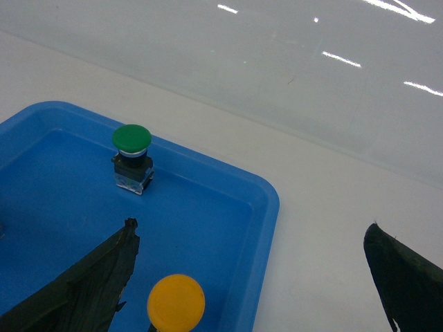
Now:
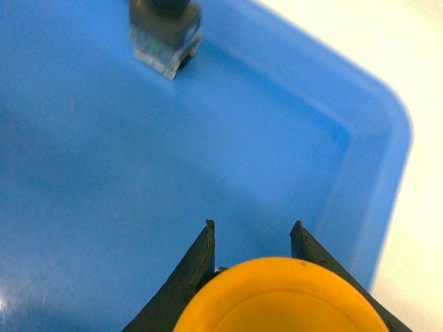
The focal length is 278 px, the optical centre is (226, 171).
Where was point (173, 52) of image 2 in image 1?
[139, 182]
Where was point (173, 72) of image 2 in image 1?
[140, 191]
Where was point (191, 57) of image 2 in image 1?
[151, 181]
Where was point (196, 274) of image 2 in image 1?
on the gripper
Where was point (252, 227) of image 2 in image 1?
hidden
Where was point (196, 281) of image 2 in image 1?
on the gripper
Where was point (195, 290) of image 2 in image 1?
on the gripper
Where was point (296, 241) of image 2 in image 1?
on the gripper
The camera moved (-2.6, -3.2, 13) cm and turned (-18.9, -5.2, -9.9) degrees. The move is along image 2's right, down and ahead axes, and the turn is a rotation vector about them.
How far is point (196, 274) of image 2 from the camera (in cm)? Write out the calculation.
In image 1: it moves with the camera, so can't triangulate
Depth: about 7.3 cm
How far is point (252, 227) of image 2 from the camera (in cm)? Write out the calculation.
In image 1: hidden, so can't triangulate
Depth: about 14.7 cm
